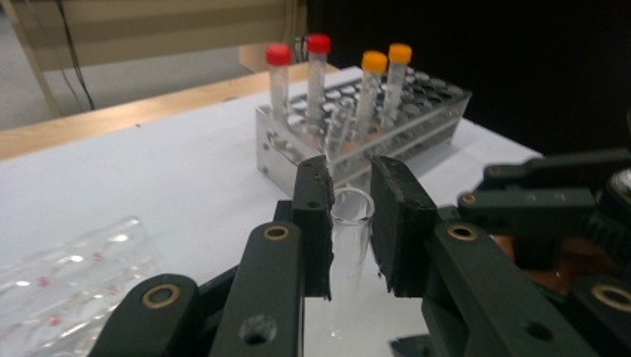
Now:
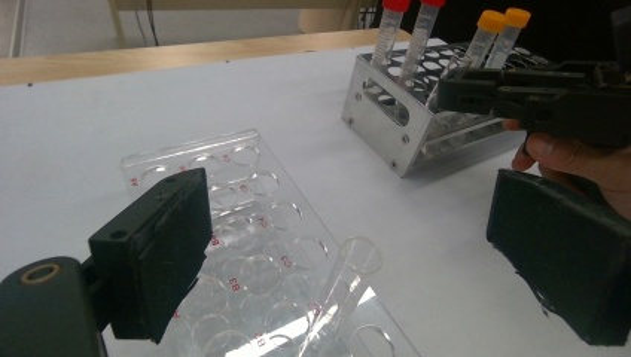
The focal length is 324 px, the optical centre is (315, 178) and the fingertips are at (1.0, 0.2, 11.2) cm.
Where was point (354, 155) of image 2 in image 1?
[270, 206]
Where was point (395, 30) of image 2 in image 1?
[284, 82]
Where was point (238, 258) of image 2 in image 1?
out of view
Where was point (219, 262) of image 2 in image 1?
out of view
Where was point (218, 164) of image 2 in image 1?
[89, 264]
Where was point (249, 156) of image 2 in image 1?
[126, 248]
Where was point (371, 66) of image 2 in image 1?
[270, 118]
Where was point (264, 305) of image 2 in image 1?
out of view
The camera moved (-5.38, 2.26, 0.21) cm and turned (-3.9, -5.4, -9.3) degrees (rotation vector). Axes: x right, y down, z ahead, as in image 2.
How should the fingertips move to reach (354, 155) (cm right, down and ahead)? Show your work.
Match in image 1: (270, 206)
Lens distortion: small
Corrected for the turn = (270, 206) rotated by (3.9, 5.4, 9.3) degrees = (299, 179)
Disparity in x = 299 - 354 = -55 px
Pixels from centre = 299 - 315 = -16 px
Depth = (focal length * move right - pixels from centre * move ahead) / disparity = (324 * (-5.38) - (-16) * 0.21) / (-55) = (-1743.12 - (-3.36)) / (-55) = -1739.76 / (-55) = 31.6 cm
Right of the camera = (x - centre x) * depth / focal length = (354 - 315) * 31.6 / 324 = 3.8 cm
Down from the camera = (y - centre y) * depth / focal length = (155 - 178) * 31.6 / 324 = -2.2 cm
From the fingertips = (right, down, depth) - fingertips = (3.8, -2.2, 31.6) - (1.0, 0.2, 11.2) = (2.8, -2.4, 20.4) cm
Would closing now pinch that exact spot? no
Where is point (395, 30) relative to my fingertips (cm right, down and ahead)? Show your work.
Match in image 1: (284, 82)
Lens distortion: small
Corrected for the turn = (284, 82) rotated by (3.9, 5.4, 9.3) degrees = (332, 56)
Disparity in x = 332 - 395 = -63 px
Pixels from centre = 332 - 315 = 17 px
Depth = (focal length * move right - pixels from centre * move ahead) / disparity = (324 * (-5.38) - 17 * 0.21) / (-63) = (-1743.12 - 3.57) / (-63) = -1746.69 / (-63) = 27.7 cm
Right of the camera = (x - centre x) * depth / focal length = (395 - 315) * 27.7 / 324 = 6.8 cm
Down from the camera = (y - centre y) * depth / focal length = (30 - 178) * 27.7 / 324 = -12.7 cm
From the fingertips = (right, down, depth) - fingertips = (6.8, -12.7, 27.7) - (1.0, 0.2, 11.2) = (5.8, -12.9, 16.5) cm
Would closing now pinch that exact spot? no
